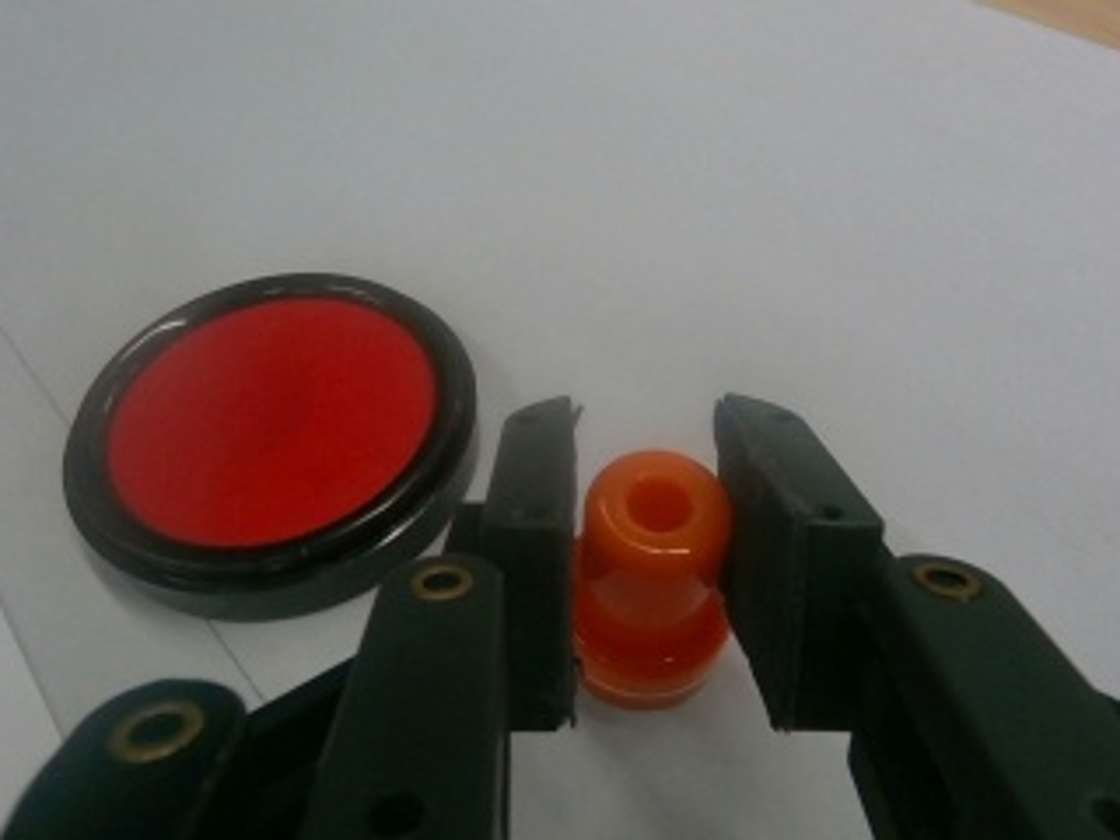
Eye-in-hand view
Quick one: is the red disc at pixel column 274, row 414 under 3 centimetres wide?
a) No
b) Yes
a
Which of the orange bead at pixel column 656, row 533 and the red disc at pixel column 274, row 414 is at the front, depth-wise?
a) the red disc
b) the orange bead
b
